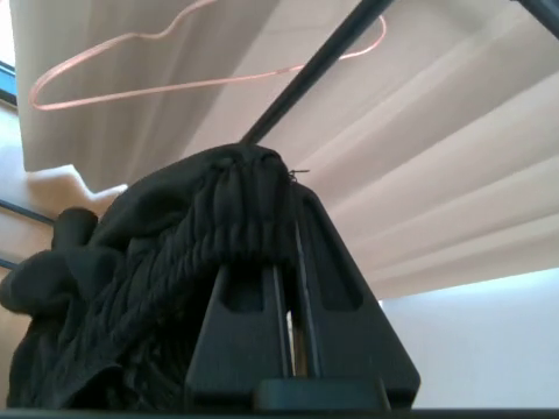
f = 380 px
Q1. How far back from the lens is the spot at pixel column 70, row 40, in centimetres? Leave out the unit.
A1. 75.3

